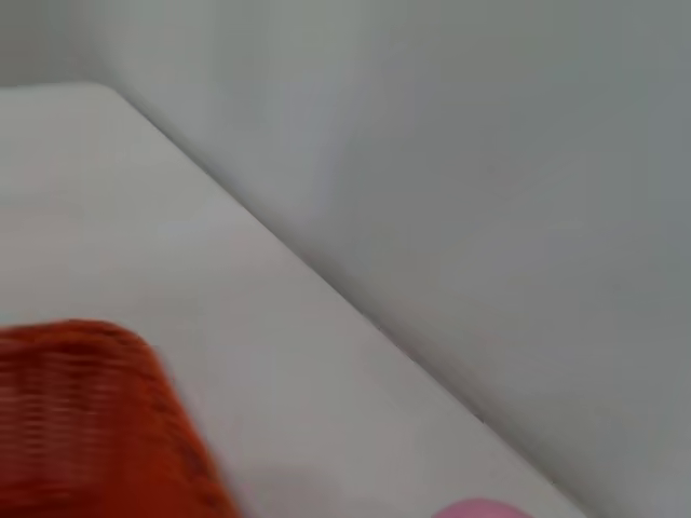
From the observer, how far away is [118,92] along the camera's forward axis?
0.794 metres

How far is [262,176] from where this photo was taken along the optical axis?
1.932 feet

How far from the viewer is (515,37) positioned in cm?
35.5

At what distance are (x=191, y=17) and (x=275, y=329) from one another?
32.3 centimetres

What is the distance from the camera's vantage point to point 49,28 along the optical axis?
0.889 m

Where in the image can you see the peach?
(481, 507)

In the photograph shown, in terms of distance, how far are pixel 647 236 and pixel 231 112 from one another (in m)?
0.400

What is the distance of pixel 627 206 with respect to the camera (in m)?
0.329

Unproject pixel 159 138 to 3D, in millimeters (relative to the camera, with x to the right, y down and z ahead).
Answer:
(-212, -134, 721)

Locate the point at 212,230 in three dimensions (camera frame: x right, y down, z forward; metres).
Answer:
(-0.127, -0.027, 0.591)

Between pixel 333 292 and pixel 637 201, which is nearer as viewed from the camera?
pixel 637 201

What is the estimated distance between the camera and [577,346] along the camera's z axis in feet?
1.220

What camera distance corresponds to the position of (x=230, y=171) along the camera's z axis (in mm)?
631

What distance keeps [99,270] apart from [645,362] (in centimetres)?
39.9

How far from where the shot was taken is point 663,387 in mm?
340

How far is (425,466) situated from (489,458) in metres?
0.045

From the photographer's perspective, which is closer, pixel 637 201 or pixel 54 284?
pixel 637 201
